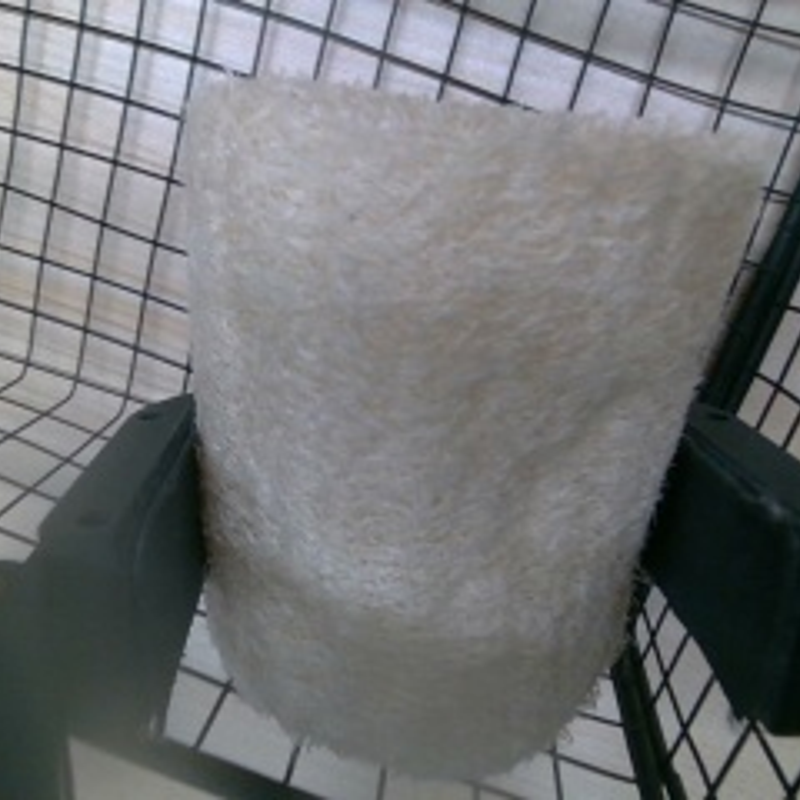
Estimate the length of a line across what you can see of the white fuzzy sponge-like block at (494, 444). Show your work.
Actual span: about 4.6 cm
Endpoints: (199, 409), (666, 465)
Apparent span = sqrt((666 - 199)^2 + (465 - 409)^2) = 470 px
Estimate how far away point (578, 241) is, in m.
0.055
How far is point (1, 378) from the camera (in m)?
0.178
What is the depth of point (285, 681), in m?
0.076
